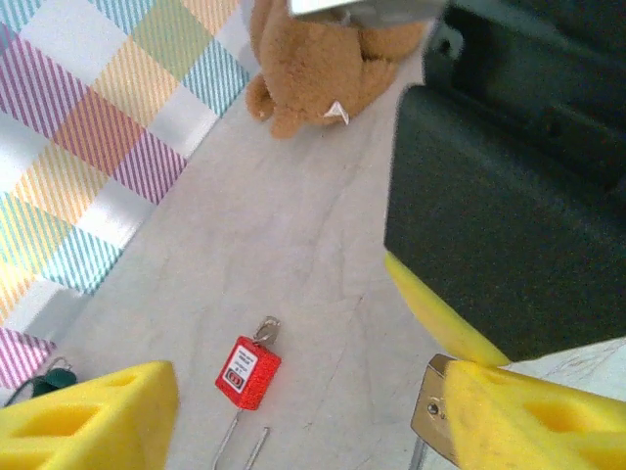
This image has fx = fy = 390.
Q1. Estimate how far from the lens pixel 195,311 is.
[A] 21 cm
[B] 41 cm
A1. [B]

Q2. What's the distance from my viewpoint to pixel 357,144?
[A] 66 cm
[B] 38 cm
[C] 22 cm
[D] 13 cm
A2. [B]

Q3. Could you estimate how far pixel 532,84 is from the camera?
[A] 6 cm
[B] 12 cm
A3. [A]

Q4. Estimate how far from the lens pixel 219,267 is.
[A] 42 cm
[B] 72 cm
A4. [A]

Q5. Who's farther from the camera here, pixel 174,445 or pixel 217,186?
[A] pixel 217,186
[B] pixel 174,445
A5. [A]

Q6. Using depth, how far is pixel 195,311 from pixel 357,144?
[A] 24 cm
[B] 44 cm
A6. [A]

